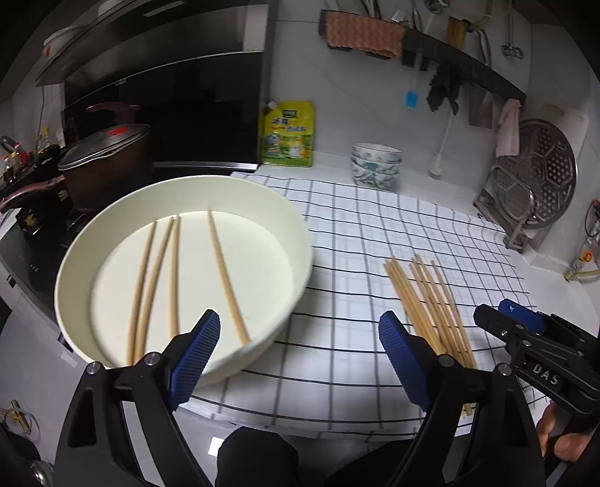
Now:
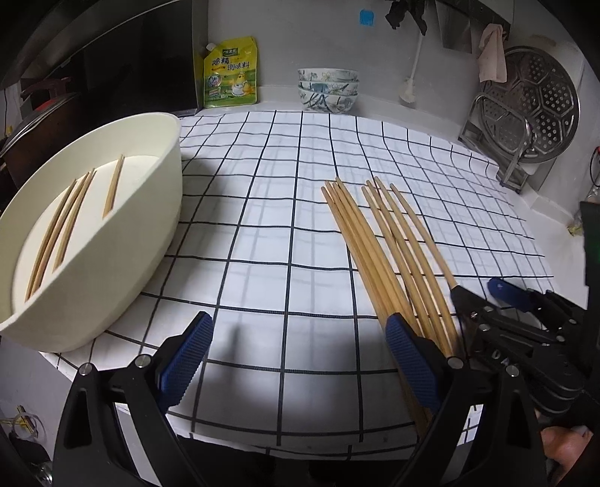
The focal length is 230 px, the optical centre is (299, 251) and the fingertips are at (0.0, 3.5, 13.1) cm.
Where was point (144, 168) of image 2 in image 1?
[240, 228]
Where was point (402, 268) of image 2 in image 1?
[436, 322]
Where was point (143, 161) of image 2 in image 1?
[235, 220]
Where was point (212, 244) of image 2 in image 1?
[316, 305]
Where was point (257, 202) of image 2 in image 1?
[341, 273]
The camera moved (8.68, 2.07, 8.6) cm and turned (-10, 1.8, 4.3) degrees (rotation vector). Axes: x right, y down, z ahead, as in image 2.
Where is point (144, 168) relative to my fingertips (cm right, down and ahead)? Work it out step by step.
Match in image 1: (240, 228)
Lens distortion: too large to triangulate
Estimated depth ~ 20.8 cm
Right of the camera ~ -18.0 cm
Down from the camera ~ -9.6 cm
Offset = (right, down, depth) - fingertips = (-18.0, -9.6, 20.8) - (0.0, 3.5, 13.1) = (-18.0, -13.1, 7.7) cm
Is that point where the fingertips would close? no
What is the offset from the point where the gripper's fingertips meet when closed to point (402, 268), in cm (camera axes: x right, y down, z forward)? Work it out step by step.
Match in image 1: (436, 322)
Lens distortion: too large to triangulate
Estimated depth ~ 17.3 cm
Right of the camera ~ 8.3 cm
Down from the camera ~ 1.4 cm
Offset = (right, down, depth) - fingertips = (8.3, 1.4, 17.3) - (0.0, 3.5, 13.1) = (8.3, -2.1, 4.2) cm
Is that point where the fingertips would close? no
